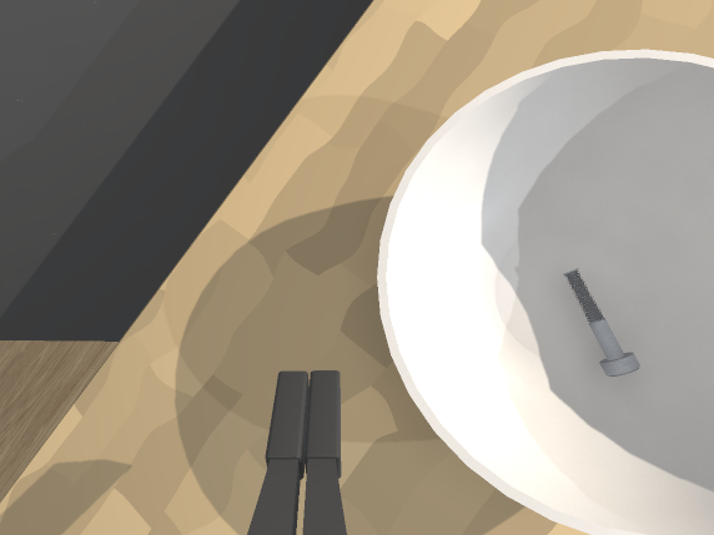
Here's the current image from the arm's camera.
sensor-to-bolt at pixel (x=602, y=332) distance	14.9 cm
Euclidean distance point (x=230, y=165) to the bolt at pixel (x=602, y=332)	71.8 cm
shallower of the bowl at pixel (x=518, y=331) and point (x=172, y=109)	the bowl at pixel (x=518, y=331)
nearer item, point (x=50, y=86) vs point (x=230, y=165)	point (x=50, y=86)
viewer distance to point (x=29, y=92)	40.9 cm
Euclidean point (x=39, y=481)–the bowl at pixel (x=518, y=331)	23.4 cm
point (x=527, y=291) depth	16.4 cm
